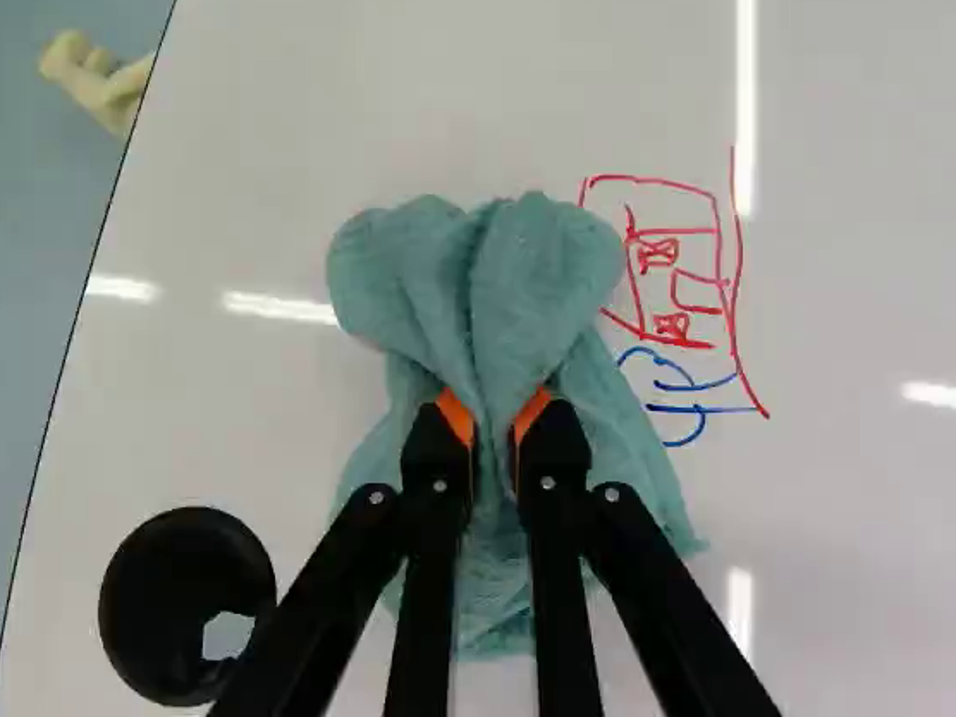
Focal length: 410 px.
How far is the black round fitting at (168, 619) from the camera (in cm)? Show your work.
Physical span ≈ 9.0 cm
Opposite edges: (127, 685), (233, 518)
Span in pixels = sqrt((233 - 127)^2 + (685 - 518)^2) = 198 px
Depth = focal length * physical span / span in pixels = 410 * 9.0 / 198 = 18.6 cm
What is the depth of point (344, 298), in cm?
20.2
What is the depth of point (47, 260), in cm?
103.5
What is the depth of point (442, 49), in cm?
25.8
